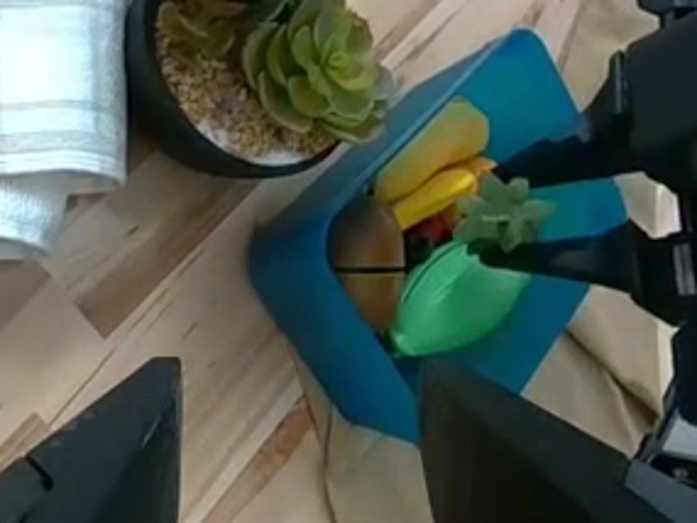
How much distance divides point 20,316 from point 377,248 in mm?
153

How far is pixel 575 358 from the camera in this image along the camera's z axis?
0.516 metres

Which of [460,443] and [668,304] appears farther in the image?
[668,304]

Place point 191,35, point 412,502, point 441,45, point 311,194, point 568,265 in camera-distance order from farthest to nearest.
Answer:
point 441,45 → point 412,502 → point 311,194 → point 568,265 → point 191,35

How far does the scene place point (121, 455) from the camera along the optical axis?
7.2cm

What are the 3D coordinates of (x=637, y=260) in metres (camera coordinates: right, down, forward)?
(0.109, -0.001, 0.322)

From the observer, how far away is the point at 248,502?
350 millimetres

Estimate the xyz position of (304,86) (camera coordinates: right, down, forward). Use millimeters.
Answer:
(-17, -66, 298)

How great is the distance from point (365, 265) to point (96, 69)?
140mm

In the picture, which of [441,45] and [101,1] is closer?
[101,1]

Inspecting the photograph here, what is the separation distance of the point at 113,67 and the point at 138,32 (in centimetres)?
1.6

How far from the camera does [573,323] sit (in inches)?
20.09

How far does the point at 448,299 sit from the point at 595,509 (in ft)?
1.073

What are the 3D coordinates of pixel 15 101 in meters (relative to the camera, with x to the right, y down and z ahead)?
(-0.118, -0.057, 0.267)

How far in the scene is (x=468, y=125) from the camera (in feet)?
1.411

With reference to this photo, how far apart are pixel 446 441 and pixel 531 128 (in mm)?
369

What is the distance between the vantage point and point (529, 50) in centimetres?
40.8

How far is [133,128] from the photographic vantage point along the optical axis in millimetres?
327

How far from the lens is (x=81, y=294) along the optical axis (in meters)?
0.307

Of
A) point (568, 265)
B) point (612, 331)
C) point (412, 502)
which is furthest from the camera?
point (612, 331)

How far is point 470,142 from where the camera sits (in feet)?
1.421

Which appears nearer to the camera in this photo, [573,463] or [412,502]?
[573,463]

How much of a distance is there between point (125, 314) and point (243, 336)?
5.9 centimetres
